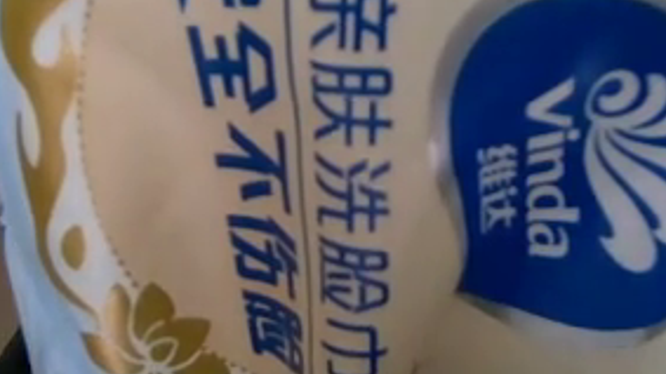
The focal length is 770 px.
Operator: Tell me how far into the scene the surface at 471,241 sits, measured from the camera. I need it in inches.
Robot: 2.4 inches.
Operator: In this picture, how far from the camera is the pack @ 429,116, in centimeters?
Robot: 5.6 centimeters.
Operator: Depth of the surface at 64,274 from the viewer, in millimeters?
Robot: 65 millimeters.
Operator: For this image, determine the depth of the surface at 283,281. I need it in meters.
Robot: 0.062 meters.
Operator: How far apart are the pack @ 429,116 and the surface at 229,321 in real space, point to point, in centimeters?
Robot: 2.4 centimeters.
